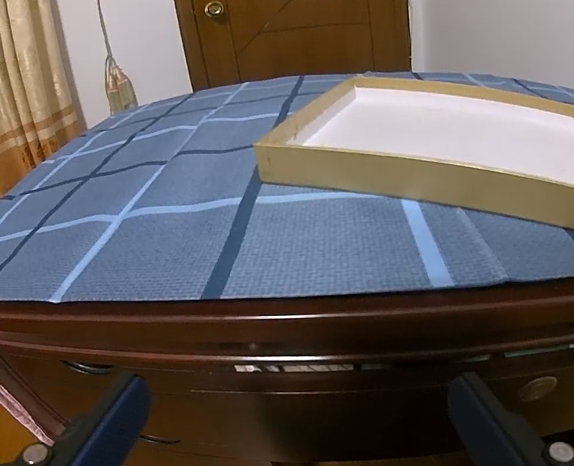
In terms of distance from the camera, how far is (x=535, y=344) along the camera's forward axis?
0.17 m

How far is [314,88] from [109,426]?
533 millimetres

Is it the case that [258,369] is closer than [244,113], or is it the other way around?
[258,369]

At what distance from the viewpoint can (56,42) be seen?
3.146ft

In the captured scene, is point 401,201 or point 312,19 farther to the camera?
point 312,19

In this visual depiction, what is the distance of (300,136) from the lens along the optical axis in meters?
0.32

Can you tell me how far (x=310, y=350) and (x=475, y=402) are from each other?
115 mm

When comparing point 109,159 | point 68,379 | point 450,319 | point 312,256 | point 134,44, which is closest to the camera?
point 450,319

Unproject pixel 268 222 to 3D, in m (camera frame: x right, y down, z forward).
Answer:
(-0.011, -0.006, 0.216)

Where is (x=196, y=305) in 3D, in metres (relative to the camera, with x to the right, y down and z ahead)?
(-0.044, 0.035, 0.171)

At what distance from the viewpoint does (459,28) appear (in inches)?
41.32

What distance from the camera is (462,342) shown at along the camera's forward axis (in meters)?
0.17

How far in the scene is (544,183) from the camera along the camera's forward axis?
170mm

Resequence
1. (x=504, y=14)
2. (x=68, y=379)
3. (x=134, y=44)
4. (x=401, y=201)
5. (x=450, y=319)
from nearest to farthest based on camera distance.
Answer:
(x=450, y=319) < (x=401, y=201) < (x=68, y=379) < (x=504, y=14) < (x=134, y=44)

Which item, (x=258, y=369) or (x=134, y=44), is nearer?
(x=258, y=369)

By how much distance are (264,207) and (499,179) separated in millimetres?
147

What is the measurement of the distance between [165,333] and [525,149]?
32.9cm

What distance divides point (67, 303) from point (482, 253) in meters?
0.23

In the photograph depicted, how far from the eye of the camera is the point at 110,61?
1.11 metres

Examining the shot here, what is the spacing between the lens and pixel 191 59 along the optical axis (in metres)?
1.20

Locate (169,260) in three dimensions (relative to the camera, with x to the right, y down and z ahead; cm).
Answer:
(-6.7, 1.5, 19.8)

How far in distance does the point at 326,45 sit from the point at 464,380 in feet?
4.63

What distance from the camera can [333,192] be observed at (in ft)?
0.79
